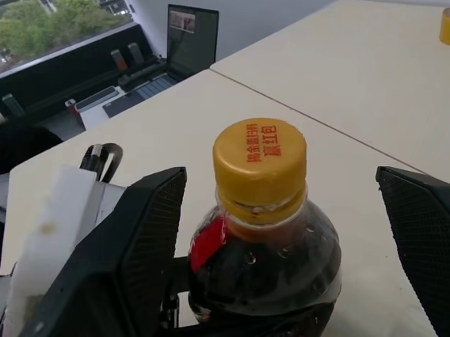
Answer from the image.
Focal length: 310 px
width across the orange-yellow cap @ (259,153): 2.6 cm.
estimated depth of the orange-yellow cap @ (259,153): 8.7 cm.
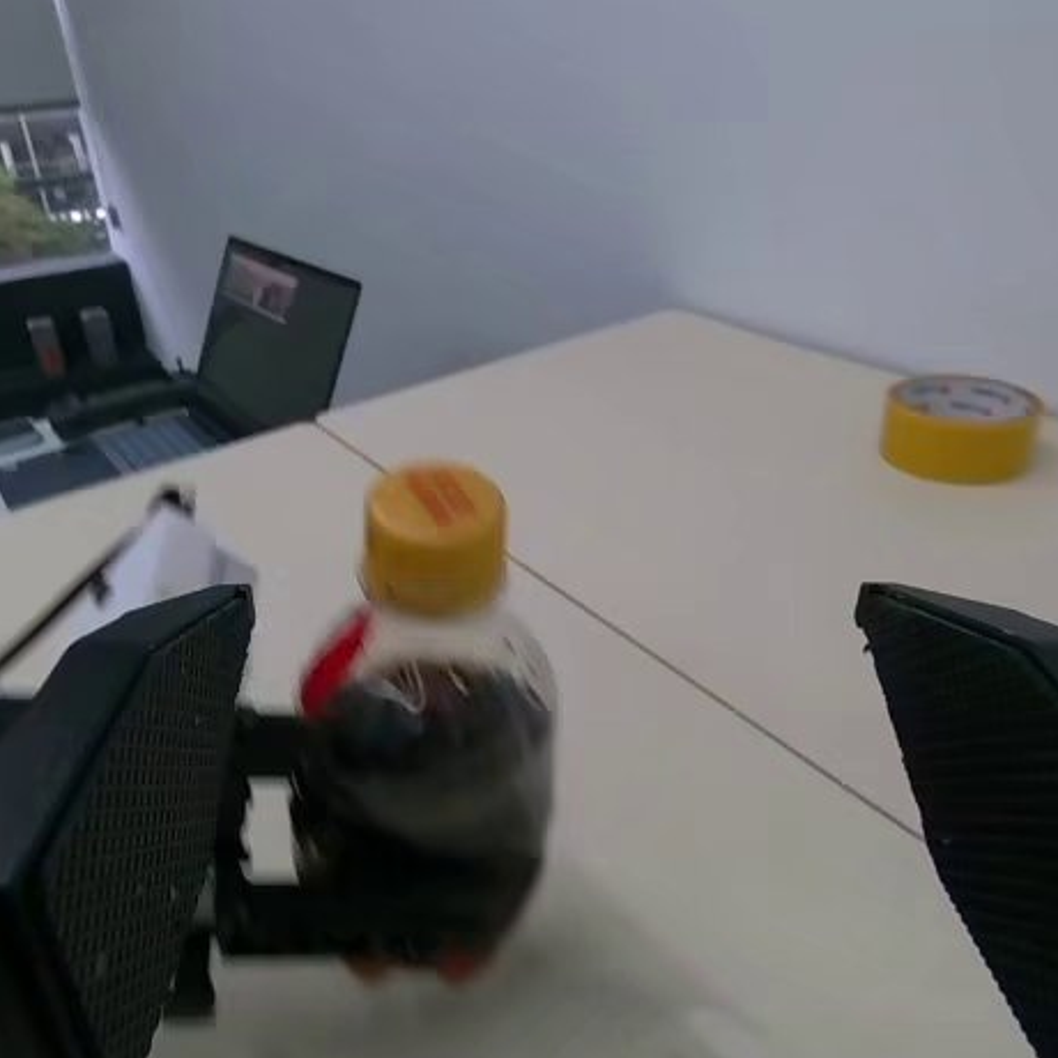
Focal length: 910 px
estimated depth of the laptop @ (281,318): 95.7 cm.
